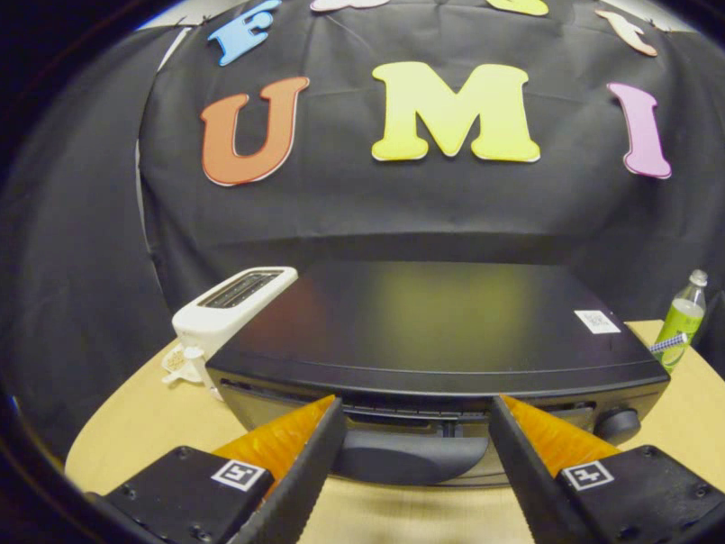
Is it the toaster oven at [435, 340] or the white toaster at [232, 309] that's closer to the camera?
The toaster oven

I'm trying to figure out if the surface at [642, 213] or the surface at [516, 454] is closer to the camera. Which?
The surface at [516, 454]

Which one is closer up, the surface at [491, 128] or the surface at [366, 408]?
The surface at [366, 408]

Estimate the distance from the camera to the surface at [528, 106]. A rough figure will do. Say it as you would aloud.
Four hundred sixty-two millimetres

Are the camera and the surface at [340, 229] less than 300 millimetres apart? True or false?
False

What's the depth of the surface at [190, 265] in this frame? A rough figure will do. Say it as you would aloud.
Seven hundred eleven millimetres

